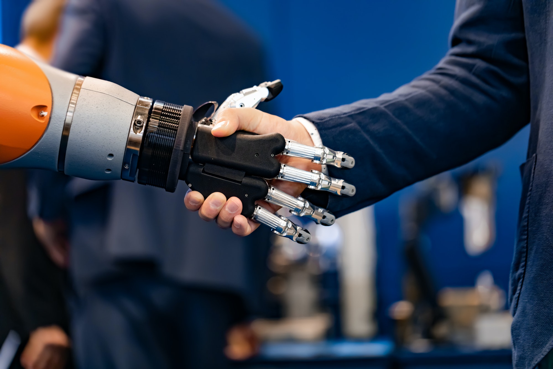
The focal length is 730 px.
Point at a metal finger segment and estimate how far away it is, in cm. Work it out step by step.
Position in the image: (316, 180)
Edges: (280, 170), (355, 191)
Apparent size = √((355 − 280)² + (191 − 170)²) = 78 px
Actual size ≈ 8.1 cm
Depth = focal length × actual size / apparent size = 730 × 8.1 / 78 = 75.8 cm
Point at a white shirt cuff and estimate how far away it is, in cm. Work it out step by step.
Position in the image: (313, 136)
Edges: (300, 116), (328, 174)
Apparent size = √((328 − 300)² + (174 − 116)²) = 64 px
Actual size ≈ 7.1 cm
Depth = focal length × actual size / apparent size = 730 × 7.1 / 64 = 81.0 cm
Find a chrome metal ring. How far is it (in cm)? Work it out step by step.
Position in the image: (68, 123)
Edges: (58, 171), (79, 76)
Apparent size = √((79 − 58)² + (171 − 76)²) = 97 px
Actual size ≈ 9.7 cm
Depth = focal length × actual size / apparent size = 730 × 9.7 / 97 = 73.0 cm
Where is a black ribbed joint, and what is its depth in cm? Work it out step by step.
Position in the image: (158, 143)
Edges: (150, 184), (167, 103)
Apparent size = √((167 − 150)² + (184 − 103)²) = 83 px
Actual size ≈ 8.4 cm
Depth = focal length × actual size / apparent size = 730 × 8.4 / 83 = 73.9 cm
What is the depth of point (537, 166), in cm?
76.0
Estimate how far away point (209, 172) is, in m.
0.756
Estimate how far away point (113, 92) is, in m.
0.742
